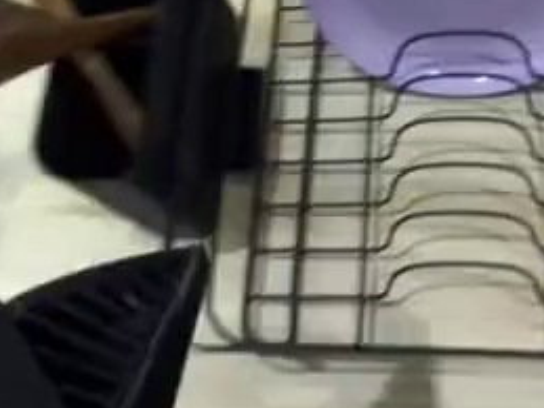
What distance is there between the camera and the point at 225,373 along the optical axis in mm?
436

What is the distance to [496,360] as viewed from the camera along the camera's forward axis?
40.2 cm

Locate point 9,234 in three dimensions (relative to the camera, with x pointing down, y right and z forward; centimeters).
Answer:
(1.8, -16.0, 50.0)

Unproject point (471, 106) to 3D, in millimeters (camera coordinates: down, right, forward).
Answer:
(-60, 122, 458)

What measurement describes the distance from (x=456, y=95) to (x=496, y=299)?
12.8 centimetres

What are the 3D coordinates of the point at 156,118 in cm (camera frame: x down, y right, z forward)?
(-3.9, -5.1, 35.7)

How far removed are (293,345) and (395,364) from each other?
0.058 m

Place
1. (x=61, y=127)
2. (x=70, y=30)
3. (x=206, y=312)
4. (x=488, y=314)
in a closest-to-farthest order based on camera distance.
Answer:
(x=70, y=30) < (x=61, y=127) < (x=488, y=314) < (x=206, y=312)

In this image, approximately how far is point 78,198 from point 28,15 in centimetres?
19.6

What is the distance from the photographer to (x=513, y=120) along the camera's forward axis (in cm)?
44.8

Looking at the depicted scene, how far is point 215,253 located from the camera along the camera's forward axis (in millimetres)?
461

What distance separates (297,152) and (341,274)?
82mm

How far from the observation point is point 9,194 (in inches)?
20.09

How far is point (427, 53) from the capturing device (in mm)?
450

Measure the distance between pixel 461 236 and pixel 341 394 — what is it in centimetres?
11.0

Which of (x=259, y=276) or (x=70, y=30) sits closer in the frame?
(x=70, y=30)

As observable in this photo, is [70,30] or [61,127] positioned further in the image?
[61,127]

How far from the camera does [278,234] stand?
454mm

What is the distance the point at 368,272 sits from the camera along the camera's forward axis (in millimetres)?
434

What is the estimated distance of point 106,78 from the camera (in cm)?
38.4

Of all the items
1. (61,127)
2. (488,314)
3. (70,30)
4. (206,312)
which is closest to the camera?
(70,30)

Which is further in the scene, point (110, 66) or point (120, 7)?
point (120, 7)
